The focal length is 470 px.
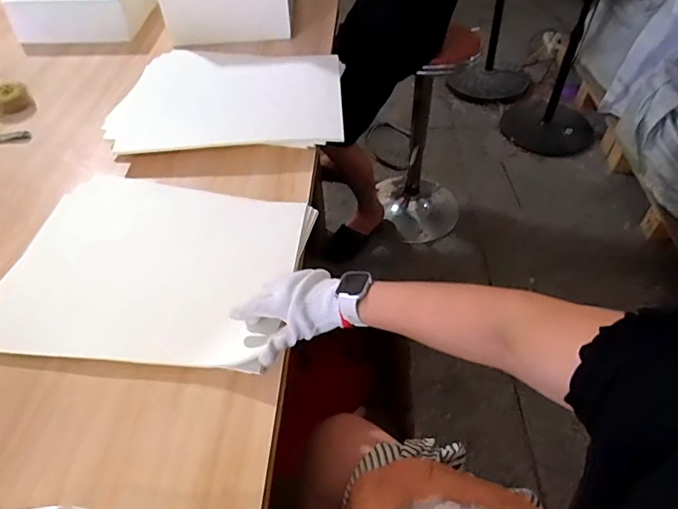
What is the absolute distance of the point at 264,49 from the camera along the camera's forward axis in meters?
1.254

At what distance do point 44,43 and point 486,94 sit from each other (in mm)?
2066

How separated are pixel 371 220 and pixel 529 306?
4.792 ft

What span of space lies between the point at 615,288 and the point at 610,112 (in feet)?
2.999

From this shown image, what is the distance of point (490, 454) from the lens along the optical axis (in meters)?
1.403

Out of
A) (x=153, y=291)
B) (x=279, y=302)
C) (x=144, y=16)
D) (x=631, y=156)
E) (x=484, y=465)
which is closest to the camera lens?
(x=279, y=302)

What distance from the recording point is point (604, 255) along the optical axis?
1.830 meters

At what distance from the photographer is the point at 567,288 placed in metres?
1.783

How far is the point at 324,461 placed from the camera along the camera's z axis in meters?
0.705

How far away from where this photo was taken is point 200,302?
66.0 cm

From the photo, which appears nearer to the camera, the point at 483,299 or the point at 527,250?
the point at 483,299

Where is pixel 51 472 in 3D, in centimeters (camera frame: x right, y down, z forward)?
(-32.4, 24.6, 53.0)

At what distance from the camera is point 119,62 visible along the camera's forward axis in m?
1.158

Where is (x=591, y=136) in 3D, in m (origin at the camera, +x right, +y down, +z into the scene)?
(1.230, -0.574, 2.336)

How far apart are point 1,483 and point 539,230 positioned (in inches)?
74.61

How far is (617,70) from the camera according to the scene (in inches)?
91.85

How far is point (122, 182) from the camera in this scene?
0.831m

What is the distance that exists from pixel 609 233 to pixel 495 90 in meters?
1.066

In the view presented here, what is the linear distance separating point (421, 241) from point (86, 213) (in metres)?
1.376

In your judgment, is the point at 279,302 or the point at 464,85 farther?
the point at 464,85

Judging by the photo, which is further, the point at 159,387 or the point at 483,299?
the point at 159,387

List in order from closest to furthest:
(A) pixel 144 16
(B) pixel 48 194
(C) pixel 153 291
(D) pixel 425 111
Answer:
(C) pixel 153 291, (B) pixel 48 194, (A) pixel 144 16, (D) pixel 425 111

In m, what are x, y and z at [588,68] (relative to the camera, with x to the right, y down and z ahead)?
(1.236, -0.924, 2.374)
